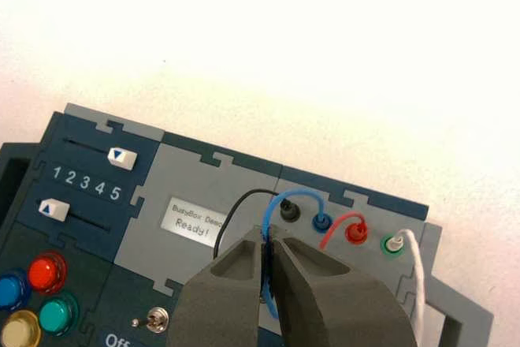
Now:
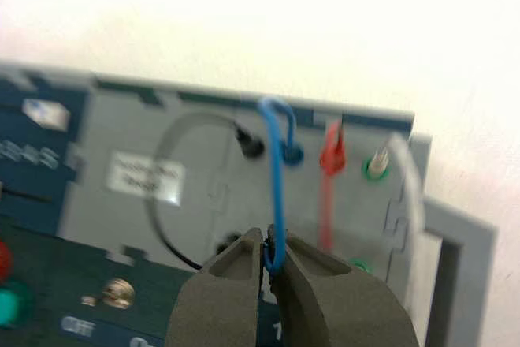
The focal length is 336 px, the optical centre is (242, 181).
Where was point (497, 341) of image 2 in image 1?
out of view
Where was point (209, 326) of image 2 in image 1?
on the gripper
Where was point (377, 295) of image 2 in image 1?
on the gripper
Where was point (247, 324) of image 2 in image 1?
on the gripper
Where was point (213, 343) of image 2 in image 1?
on the gripper
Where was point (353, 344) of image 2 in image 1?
on the gripper
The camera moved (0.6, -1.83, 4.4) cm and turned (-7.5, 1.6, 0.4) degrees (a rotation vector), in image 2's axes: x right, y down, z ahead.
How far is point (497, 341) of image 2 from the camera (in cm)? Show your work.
Match in image 1: out of view, so can't triangulate
Depth ~ 23.5 cm
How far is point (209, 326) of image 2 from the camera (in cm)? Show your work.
Match in image 1: it moves with the camera, so can't triangulate
Depth ~ 7.0 cm
